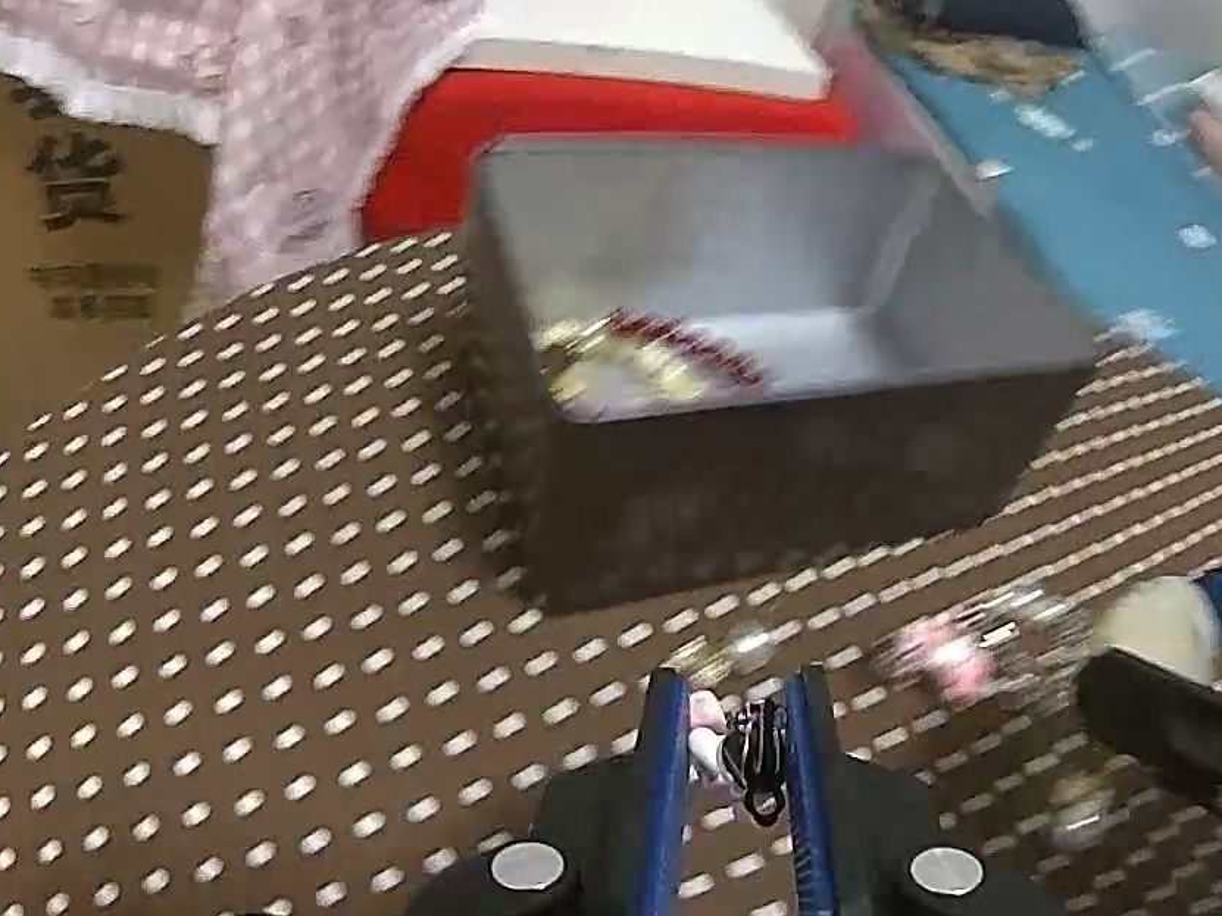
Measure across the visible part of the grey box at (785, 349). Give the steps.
Physical size ≈ 11.3 cm
Edge pixels: (745, 144), (826, 556)
Apparent size = √((826 - 745)² + (556 - 144)²) = 420 px
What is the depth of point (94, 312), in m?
0.736
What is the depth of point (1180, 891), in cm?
19.6
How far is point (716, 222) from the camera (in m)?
0.252
